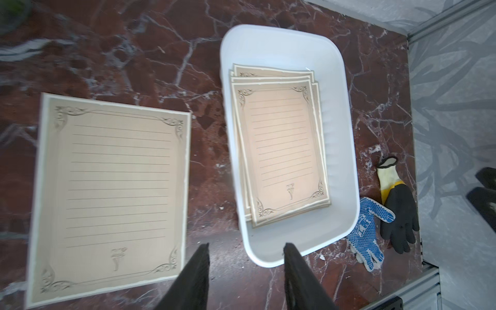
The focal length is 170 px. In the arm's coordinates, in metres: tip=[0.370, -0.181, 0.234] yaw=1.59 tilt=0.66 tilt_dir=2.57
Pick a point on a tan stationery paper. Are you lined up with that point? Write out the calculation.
Tan stationery paper: pixel (107, 239)
Where the gripper would land if lowered vertically: (196, 194)
Gap right in the image ≈ -0.123 m
Gap up in the image ≈ -0.053 m
Image right, in the arm's axes = (cos(yaw), sin(yaw)) = (cos(1.59), sin(1.59)) = (-0.019, 1.000)
Image up, in the arm's axes = (-sin(yaw), cos(yaw)) = (-1.000, -0.019)
Move = gap right × image right + gap up × image up = -0.123 × (-0.019, 1.000) + (-0.053) × (-1.000, -0.019) = (0.055, -0.122) m
Target = tip + move = (0.370, -0.181) + (0.055, -0.122) = (0.425, -0.303) m
Length of the move = √(0.055² + (-0.122)²) = 0.134 m
Lined up (within 0.02 m)? 0.134 ≥ 0.02, so no
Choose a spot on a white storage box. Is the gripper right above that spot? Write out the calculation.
White storage box: pixel (254, 45)
Where the gripper would land if lowered vertically: (196, 194)
Gap right in the image ≈ 0.088 m
Gap up in the image ≈ 0.239 m
Image right, in the arm's axes = (cos(yaw), sin(yaw)) = (cos(1.59), sin(1.59)) = (-0.019, 1.000)
Image up, in the arm's axes = (-sin(yaw), cos(yaw)) = (-1.000, -0.019)
Move = gap right × image right + gap up × image up = 0.088 × (-0.019, 1.000) + 0.239 × (-1.000, -0.019) = (-0.241, 0.083) m
Target = tip + move = (0.370, -0.181) + (-0.241, 0.083) = (0.129, -0.098) m
Length of the move = √((-0.241)² + 0.083²) = 0.255 m
Lined up (within 0.02 m)? 0.255 ≥ 0.02, so no
